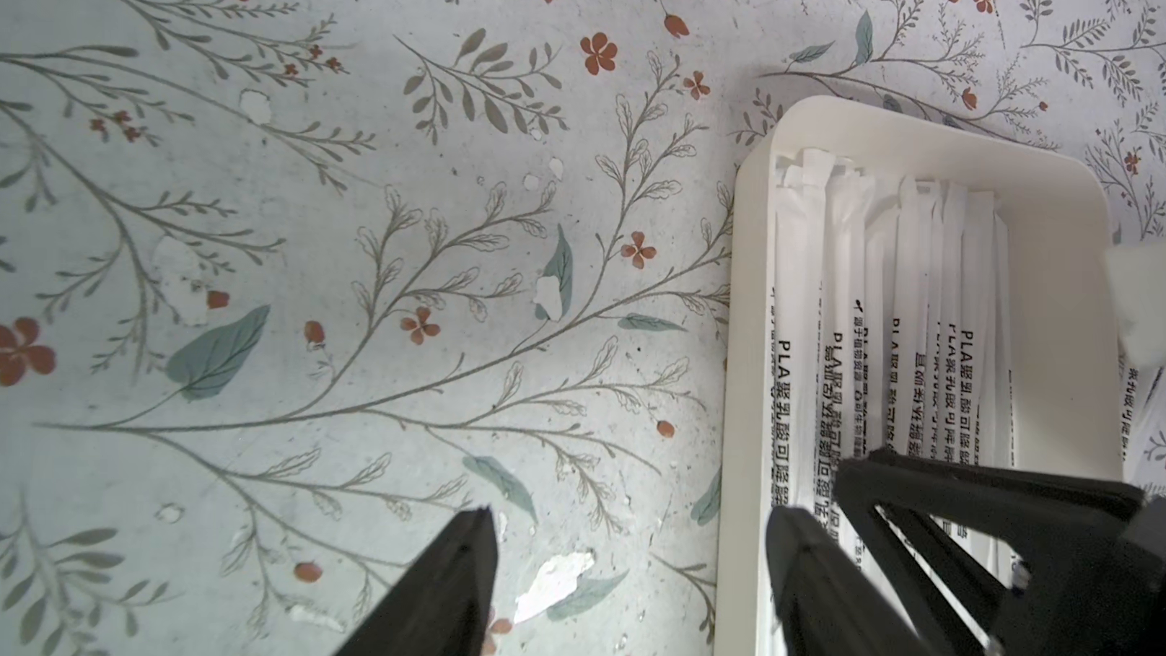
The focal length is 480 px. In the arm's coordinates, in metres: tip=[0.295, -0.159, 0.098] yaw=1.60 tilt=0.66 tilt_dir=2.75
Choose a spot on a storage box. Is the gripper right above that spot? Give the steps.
Storage box: at (1050, 200)
Spot straight below the gripper: (576, 433)
Error right in the picture: about 0.232 m
Error up in the picture: about 0.094 m
Picture right, in the arm's axes = (cos(yaw), sin(yaw)) = (cos(1.60), sin(1.60)) = (-0.029, 1.000)
Picture up, in the arm's axes = (-sin(yaw), cos(yaw)) = (-1.000, -0.029)
Move = error right * picture right + error up * picture up = 0.232 * (-0.029, 1.000) + 0.094 * (-1.000, -0.029) = (-0.101, 0.229) m
Target = tip + move = (0.295, -0.159) + (-0.101, 0.229) = (0.194, 0.070) m
Length of the move = sqrt((-0.101)^2 + 0.229^2) = 0.250 m
Lined up (within 0.02 m)? 0.250 >= 0.02, so no
